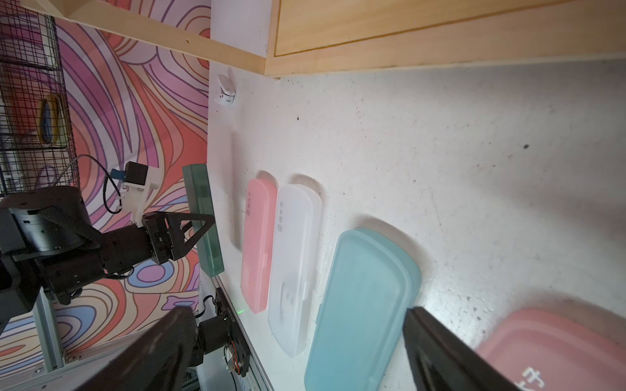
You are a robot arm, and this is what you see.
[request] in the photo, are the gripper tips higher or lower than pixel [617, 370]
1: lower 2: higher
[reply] 2
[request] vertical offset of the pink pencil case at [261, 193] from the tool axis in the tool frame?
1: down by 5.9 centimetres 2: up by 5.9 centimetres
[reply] 1
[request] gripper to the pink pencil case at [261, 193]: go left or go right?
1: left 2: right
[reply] 1
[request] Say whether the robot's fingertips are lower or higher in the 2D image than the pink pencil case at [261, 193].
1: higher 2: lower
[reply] 2
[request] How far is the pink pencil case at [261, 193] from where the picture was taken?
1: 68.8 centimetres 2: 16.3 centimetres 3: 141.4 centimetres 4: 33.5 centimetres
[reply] 4
